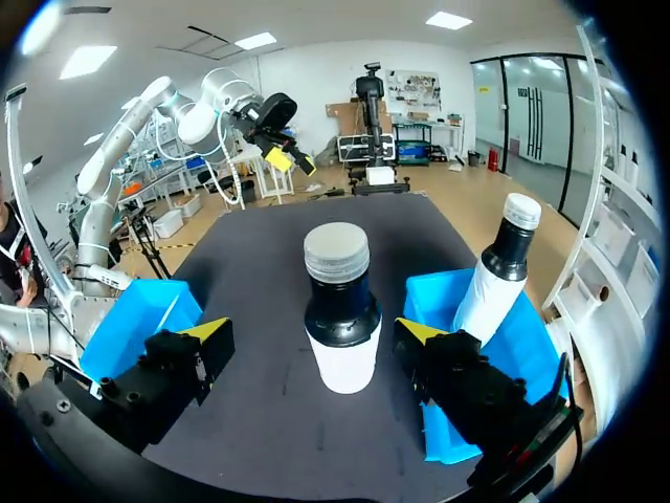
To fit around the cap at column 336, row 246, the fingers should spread 3.8 cm.
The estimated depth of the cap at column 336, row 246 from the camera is 12.9 cm.
